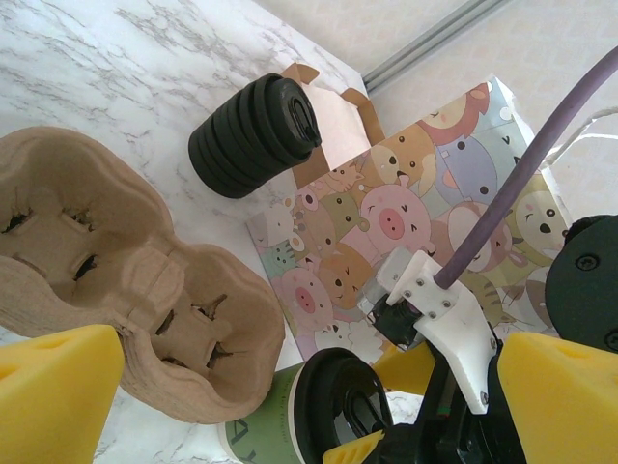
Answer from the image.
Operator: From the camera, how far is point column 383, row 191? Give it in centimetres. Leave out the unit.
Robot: 31.2
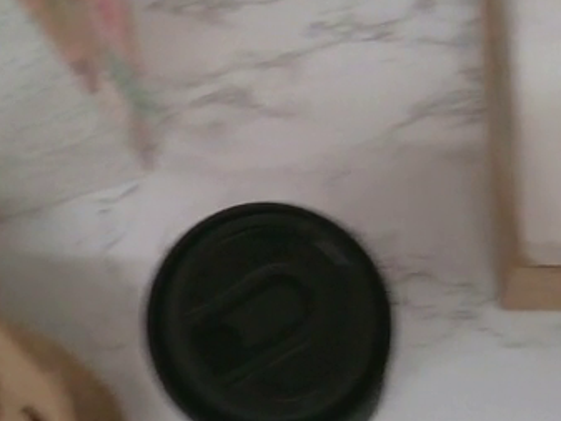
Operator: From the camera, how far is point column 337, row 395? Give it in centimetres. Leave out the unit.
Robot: 21.2
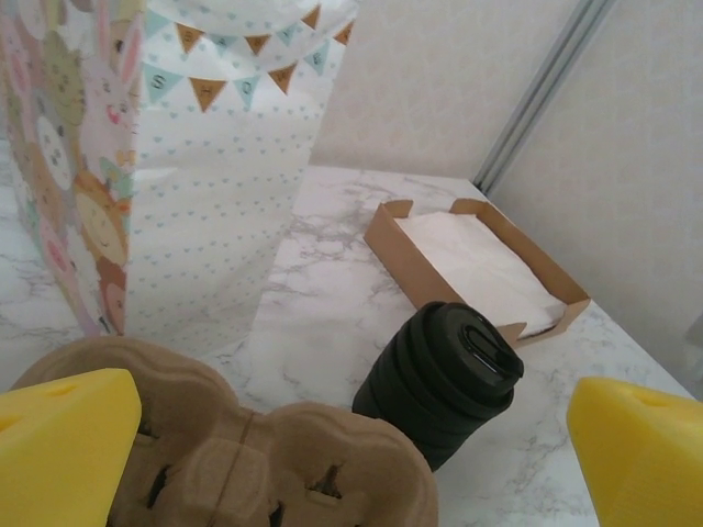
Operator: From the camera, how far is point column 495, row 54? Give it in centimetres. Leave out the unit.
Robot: 68.4
